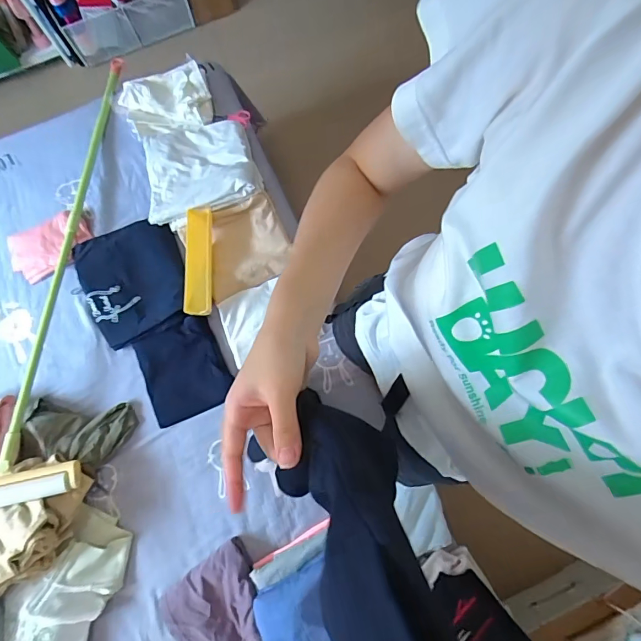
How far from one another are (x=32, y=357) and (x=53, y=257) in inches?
9.57

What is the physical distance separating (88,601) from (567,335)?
1.032 m

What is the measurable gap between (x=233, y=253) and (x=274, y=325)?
72.1cm

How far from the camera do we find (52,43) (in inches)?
58.78

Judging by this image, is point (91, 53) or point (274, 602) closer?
point (274, 602)

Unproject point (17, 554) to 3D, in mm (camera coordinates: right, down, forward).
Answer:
(-562, 435, 774)

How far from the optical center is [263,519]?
928 mm

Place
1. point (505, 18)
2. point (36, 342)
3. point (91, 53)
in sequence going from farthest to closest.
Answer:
point (91, 53)
point (36, 342)
point (505, 18)

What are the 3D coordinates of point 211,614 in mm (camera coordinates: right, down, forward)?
(-221, 596, 844)

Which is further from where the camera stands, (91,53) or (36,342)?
(91,53)

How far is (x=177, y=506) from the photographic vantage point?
3.083ft

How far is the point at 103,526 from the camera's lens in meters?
0.902

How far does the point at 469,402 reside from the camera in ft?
1.036

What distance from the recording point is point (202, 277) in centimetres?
97.7

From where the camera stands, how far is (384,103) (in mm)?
1798

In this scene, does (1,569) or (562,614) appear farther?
(562,614)

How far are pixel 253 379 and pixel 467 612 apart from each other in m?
0.761

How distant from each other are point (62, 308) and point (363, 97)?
1.418 m

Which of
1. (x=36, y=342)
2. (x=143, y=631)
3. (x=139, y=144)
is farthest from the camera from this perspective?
(x=139, y=144)

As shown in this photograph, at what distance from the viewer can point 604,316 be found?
0.217 m

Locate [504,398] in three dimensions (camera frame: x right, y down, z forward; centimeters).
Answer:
(13.2, 5.6, 29.9)

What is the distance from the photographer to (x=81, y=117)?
3.639 ft

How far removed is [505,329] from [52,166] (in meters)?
1.284
